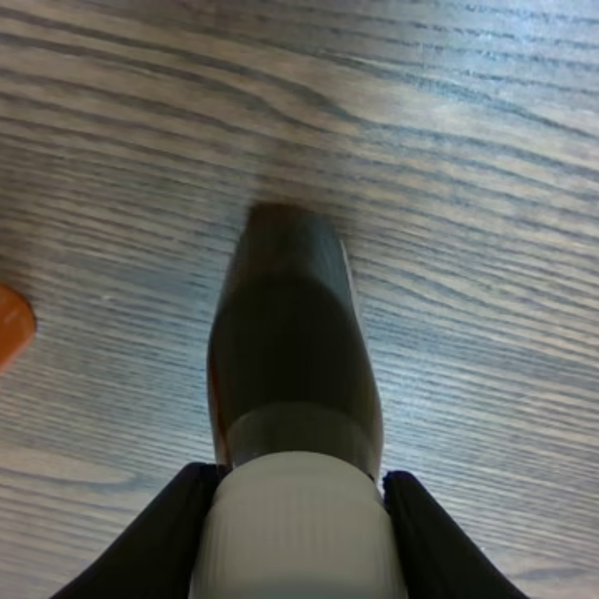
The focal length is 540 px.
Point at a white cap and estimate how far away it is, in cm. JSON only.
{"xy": [298, 541], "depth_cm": 6.8}
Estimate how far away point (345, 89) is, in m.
0.14
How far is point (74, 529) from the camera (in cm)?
23.2
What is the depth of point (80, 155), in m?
0.16
